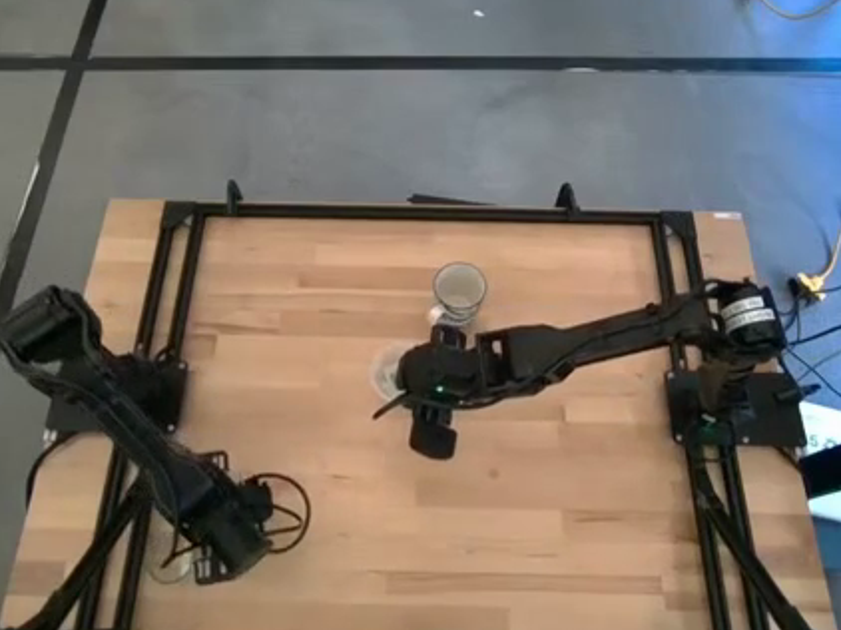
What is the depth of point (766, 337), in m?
0.677
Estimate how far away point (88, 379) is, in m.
0.657
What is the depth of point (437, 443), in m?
0.849
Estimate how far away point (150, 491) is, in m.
0.708
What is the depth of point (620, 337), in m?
0.701
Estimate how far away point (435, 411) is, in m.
0.878
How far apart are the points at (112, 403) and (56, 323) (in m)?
0.105
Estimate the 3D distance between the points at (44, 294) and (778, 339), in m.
0.791
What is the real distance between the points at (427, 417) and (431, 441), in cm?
4.4
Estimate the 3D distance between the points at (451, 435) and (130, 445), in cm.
40.0
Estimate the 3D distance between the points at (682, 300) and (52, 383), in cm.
66.3
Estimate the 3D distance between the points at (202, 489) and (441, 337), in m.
0.370
